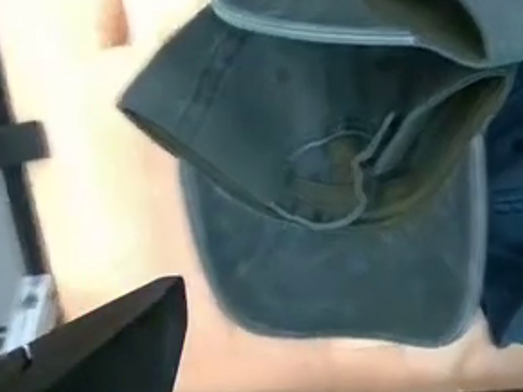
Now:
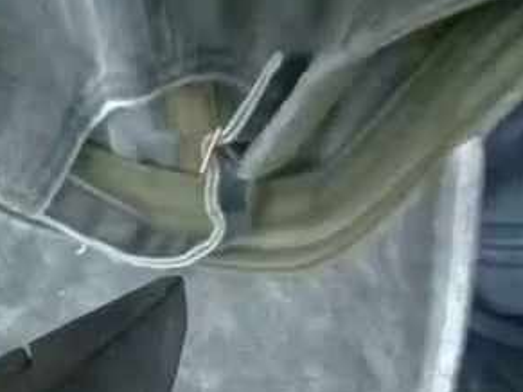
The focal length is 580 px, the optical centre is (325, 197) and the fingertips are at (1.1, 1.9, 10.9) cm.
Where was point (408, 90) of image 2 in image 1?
[452, 124]
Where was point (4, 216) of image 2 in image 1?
[249, 208]
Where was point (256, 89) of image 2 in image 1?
[380, 131]
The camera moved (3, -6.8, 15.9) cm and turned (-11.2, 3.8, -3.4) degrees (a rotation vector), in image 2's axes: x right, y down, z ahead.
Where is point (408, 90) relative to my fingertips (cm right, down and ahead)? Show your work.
Same point in image 1: (452, 124)
Lens distortion: small
With the camera's turn undone = (452, 124) rotated by (11.2, -3.8, 3.4) degrees = (424, 13)
Disparity in y = 13 - 90 = -77 px
Pixels from centre = 13 - 197 = -184 px
Depth = (focal length * move down - pixels from centre * move ahead) / disparity = (580 * (-6.8) - (-184) * 15.9) / (-77) = (-3944 - (-2925.6)) / (-77) = -1018.4 / (-77) = 13.2 cm
Right of the camera = (x - centre x) * depth / focal length = (408 - 325) * 13.2 / 580 = 1.9 cm
Down from the camera = (y - centre y) * depth / focal length = (90 - 197) * 13.2 / 580 = -2.4 cm
Offset = (right, down, depth) - fingertips = (1.9, -2.4, 13.2) - (1.1, 1.9, 10.9) = (0.8, -4.3, 2.3) cm
If I closed now, would that point be between the fingertips? no
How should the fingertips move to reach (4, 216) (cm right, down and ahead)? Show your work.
Same point in image 1: (249, 208)
Lens distortion: small
With the camera's turn undone = (249, 208) rotated by (11.2, -3.8, 3.4) degrees = (211, 87)
Disparity in x = 211 - 4 = 207 px
Pixels from centre = 211 - 325 = -114 px
Depth = (focal length * move right - pixels from centre * move ahead) / disparity = (580 * 3 - (-114) * 15.9) / 207 = (1740 - (-1812.6)) / 207 = 3552.6 / 207 = 17.2 cm
Right of the camera = (x - centre x) * depth / focal length = (4 - 325) * 17.2 / 580 = -9.5 cm
Down from the camera = (y - centre y) * depth / focal length = (216 - 197) * 17.2 / 580 = 0.6 cm
Offset = (right, down, depth) - fingertips = (-9.5, 0.6, 17.2) - (1.1, 1.9, 10.9) = (-10.6, -1.3, 6.3) cm
If I closed now, would that point be between the fingertips? no
